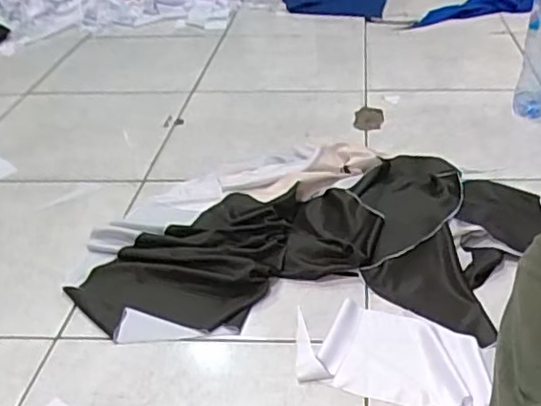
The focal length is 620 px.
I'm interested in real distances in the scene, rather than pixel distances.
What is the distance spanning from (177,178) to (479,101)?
0.661m

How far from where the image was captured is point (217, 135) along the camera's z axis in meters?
1.275

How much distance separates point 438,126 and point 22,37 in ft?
4.352

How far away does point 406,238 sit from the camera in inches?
33.21

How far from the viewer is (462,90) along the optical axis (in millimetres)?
1373

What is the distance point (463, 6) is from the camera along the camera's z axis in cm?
184.3

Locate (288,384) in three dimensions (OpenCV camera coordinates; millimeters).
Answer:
(21, 210, 704)

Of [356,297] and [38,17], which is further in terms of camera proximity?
[38,17]

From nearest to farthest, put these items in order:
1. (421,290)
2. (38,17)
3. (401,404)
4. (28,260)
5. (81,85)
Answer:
(401,404)
(421,290)
(28,260)
(81,85)
(38,17)

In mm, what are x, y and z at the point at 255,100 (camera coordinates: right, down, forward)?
(-30, -224, 1404)

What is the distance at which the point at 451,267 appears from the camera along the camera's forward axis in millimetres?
829

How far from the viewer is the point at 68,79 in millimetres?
1567

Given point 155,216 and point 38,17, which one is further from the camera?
point 38,17

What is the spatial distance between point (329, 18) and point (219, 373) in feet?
4.471

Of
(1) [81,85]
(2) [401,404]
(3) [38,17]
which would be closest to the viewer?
(2) [401,404]

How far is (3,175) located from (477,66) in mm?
1055

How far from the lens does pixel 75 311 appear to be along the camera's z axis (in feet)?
2.768

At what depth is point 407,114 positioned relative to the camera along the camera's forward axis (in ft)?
4.186

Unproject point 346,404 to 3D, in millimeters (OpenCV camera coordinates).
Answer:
(85, 225, 674)

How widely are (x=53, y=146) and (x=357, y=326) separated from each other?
29.43 inches

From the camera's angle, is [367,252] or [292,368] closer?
[292,368]

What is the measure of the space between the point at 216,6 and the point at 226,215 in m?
1.232

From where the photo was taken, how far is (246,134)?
127.7 centimetres
